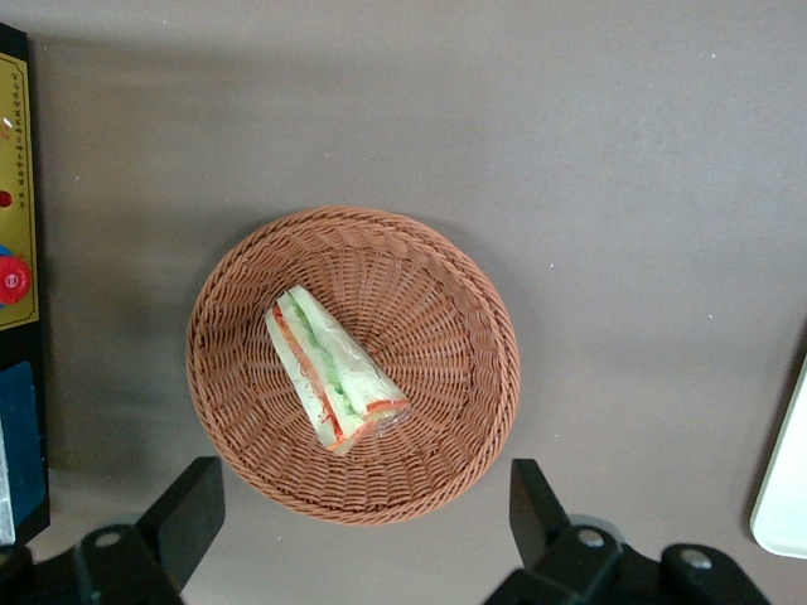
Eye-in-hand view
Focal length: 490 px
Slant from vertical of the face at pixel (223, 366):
31 deg
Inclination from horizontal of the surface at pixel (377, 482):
55 deg
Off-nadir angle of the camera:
14 deg
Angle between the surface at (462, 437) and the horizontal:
58 deg
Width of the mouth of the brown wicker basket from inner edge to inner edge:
272 mm
